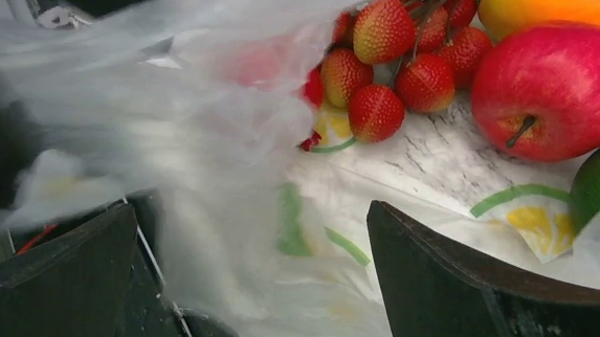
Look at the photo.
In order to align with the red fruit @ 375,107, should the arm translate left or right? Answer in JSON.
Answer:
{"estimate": "right"}
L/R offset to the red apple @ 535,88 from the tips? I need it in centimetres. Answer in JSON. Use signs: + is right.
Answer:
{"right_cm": 14.4}
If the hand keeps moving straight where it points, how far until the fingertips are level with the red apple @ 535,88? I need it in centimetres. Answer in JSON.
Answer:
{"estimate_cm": 8.0}
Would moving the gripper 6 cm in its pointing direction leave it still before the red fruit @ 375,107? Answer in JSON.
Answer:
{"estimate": true}
